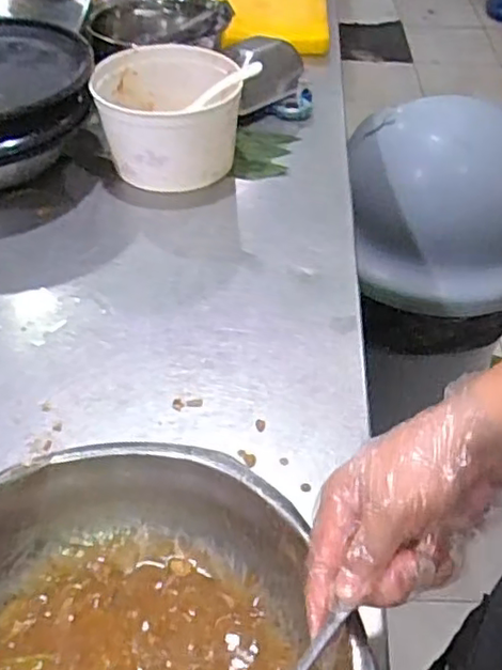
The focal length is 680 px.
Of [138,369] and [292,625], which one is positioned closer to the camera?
[292,625]

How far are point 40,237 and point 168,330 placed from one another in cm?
20.6

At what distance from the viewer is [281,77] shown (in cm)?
96.0

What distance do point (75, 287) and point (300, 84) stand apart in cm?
48.8

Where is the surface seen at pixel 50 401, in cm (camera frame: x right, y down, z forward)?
(-17.1, 5.7, 58.7)

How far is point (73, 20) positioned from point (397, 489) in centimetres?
97.7

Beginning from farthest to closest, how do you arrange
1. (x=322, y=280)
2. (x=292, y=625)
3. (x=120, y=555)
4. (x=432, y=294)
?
1. (x=432, y=294)
2. (x=322, y=280)
3. (x=120, y=555)
4. (x=292, y=625)

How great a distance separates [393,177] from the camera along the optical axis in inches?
43.87

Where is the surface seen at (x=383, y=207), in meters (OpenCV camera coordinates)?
(0.221, -0.211, 1.118)

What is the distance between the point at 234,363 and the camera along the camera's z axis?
2.031ft

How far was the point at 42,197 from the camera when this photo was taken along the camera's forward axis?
819 mm

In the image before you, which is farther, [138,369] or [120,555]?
[138,369]

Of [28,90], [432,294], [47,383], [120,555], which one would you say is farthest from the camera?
[432,294]

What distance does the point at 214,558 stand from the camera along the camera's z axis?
0.456 m

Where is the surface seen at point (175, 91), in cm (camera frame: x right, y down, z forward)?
(-10.0, -32.4, 90.6)

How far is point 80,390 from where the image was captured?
0.597 metres

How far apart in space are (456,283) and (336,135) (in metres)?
0.354

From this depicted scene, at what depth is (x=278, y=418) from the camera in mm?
579

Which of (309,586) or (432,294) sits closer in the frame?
(309,586)

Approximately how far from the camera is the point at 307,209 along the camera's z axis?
31.61 inches

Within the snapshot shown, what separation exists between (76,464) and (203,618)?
0.131m

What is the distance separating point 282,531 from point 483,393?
0.148 metres

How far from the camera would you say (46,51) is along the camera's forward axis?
0.822 metres
